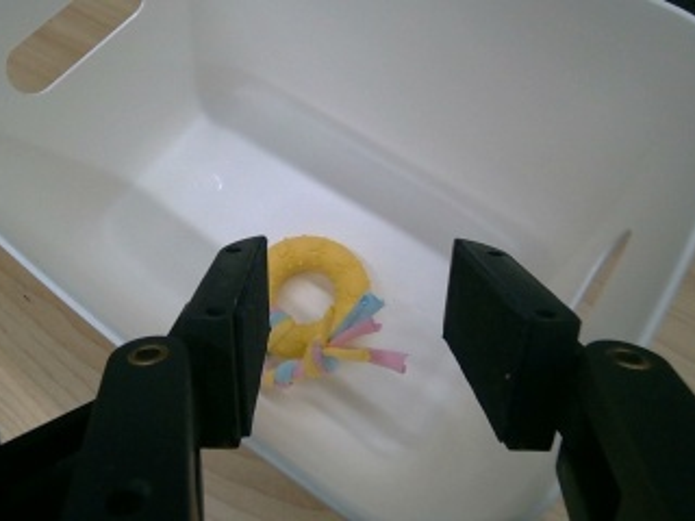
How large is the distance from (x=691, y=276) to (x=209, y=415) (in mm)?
296

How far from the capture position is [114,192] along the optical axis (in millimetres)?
282

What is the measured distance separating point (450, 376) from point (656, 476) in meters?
0.20

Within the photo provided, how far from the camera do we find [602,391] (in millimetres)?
65

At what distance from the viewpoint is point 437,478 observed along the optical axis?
23.5 cm

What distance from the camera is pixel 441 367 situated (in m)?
0.25

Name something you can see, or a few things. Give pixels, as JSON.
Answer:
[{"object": "yellow ring toy", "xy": [318, 302]}]

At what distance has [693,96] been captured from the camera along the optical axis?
0.517 ft

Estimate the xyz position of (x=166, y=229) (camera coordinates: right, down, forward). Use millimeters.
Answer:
(-112, -19, 283)

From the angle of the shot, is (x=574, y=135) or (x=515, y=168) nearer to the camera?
(x=574, y=135)

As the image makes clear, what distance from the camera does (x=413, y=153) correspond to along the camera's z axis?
0.29 m

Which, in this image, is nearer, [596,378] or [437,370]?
[596,378]

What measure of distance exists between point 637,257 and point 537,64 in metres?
0.09

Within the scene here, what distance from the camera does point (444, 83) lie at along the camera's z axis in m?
0.24

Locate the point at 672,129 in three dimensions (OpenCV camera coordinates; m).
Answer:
(0.110, -0.045, 0.167)

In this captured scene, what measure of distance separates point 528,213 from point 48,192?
0.841ft

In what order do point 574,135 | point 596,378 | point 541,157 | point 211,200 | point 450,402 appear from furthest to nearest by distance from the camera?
1. point 211,200
2. point 450,402
3. point 541,157
4. point 574,135
5. point 596,378

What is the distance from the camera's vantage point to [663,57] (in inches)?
6.36
